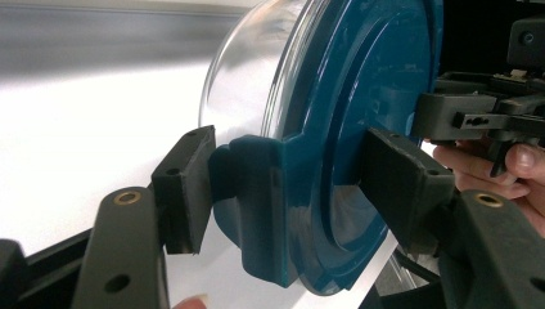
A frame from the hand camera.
Say the depth of point (89, 106).
(A) 0.167 m (B) 0.305 m
A

Would you say point (171, 286) lies more than 0.071 m from where the camera is?
(A) No (B) Yes
B

How far from the camera would you say point (496, 184) is?
(A) 0.209 m (B) 0.414 m (C) 0.818 m
A

